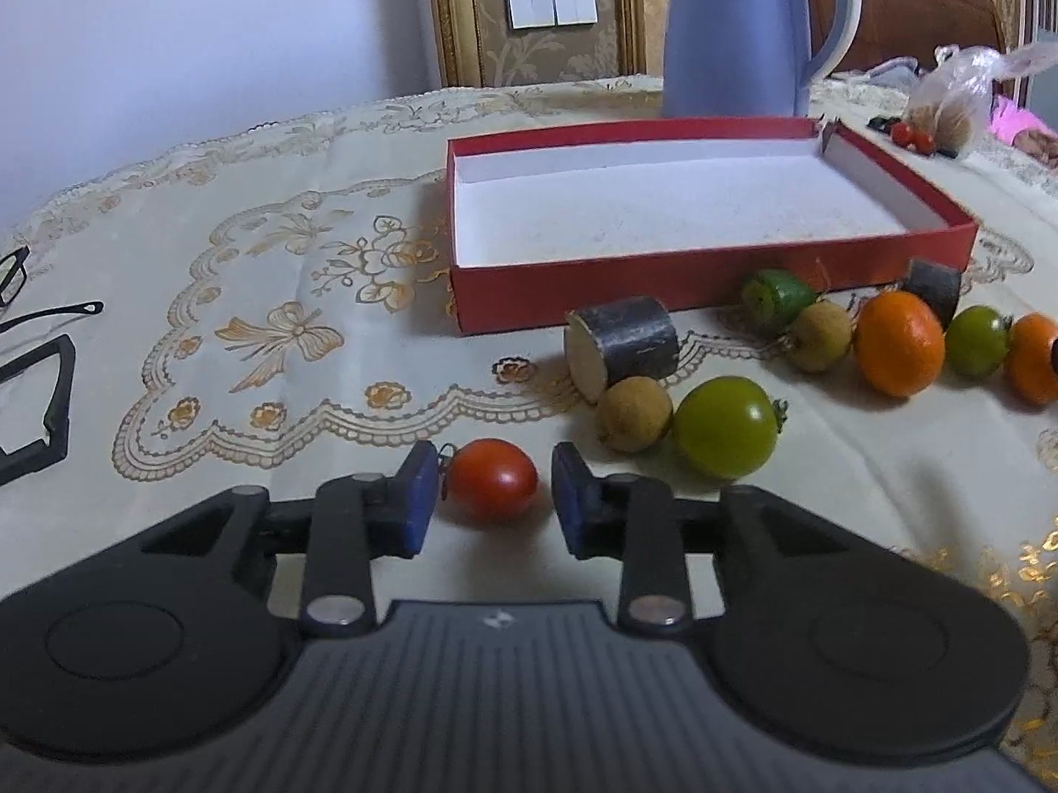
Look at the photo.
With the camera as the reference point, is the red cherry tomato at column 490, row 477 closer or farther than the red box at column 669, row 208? closer
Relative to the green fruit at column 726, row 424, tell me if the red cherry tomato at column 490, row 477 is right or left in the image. left
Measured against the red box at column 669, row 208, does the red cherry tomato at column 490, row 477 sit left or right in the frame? left
